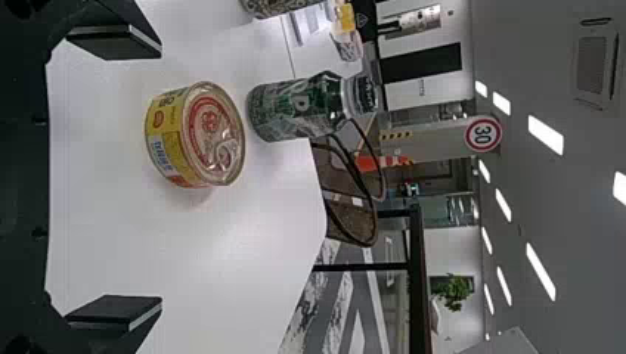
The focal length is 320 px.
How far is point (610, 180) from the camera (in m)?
2.887
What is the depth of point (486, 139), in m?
4.190
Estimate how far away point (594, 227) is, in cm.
319.8
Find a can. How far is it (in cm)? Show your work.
Location: (194, 126)
Edge pixels: (183, 89), (207, 187)
Span in pixels = sqrt((207 - 183)^2 + (187 - 89)^2) = 101 px
Actual span: about 6.7 cm
Depth = focal length * actual span / span in pixels = 320 * 6.7 / 101 = 21.2 cm
